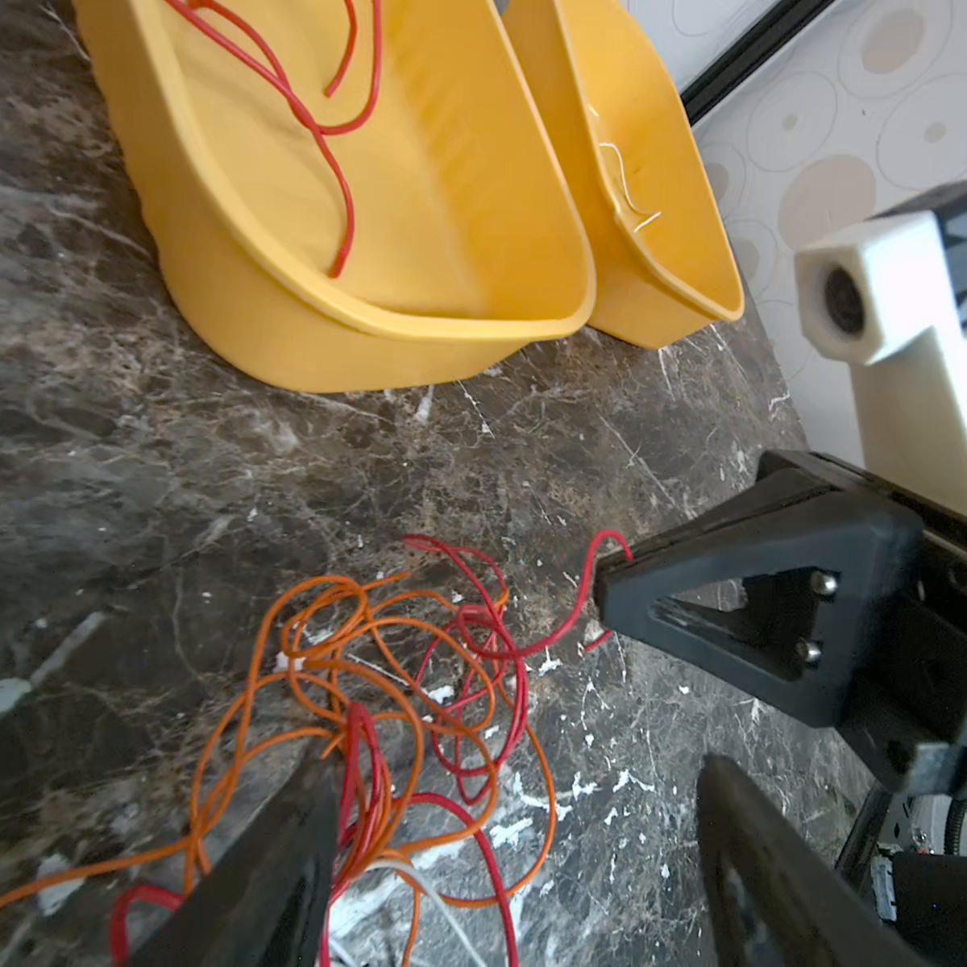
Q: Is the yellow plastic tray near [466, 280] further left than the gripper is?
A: yes
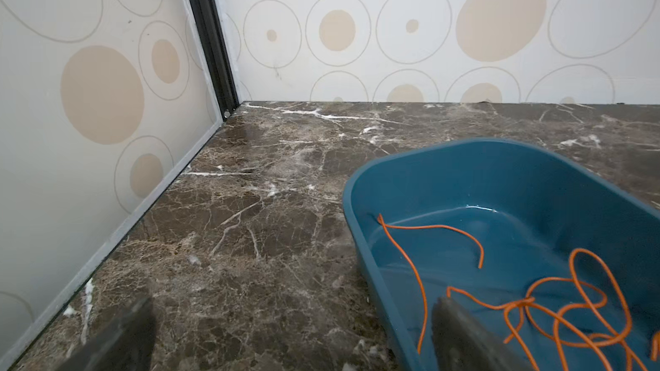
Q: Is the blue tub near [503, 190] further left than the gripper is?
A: no
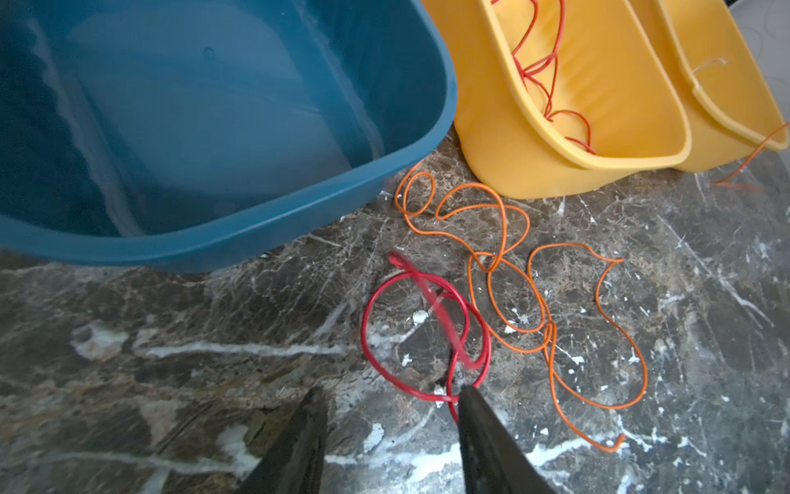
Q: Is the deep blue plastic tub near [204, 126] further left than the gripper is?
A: yes
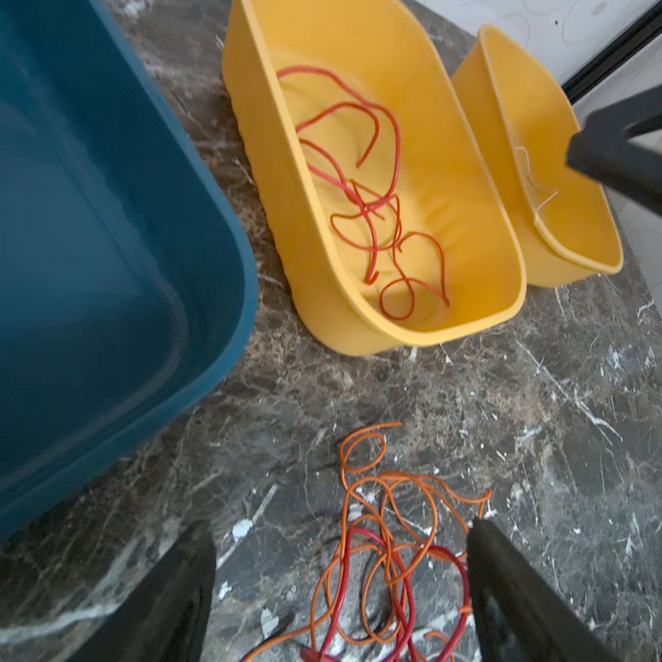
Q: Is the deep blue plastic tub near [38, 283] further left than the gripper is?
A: yes
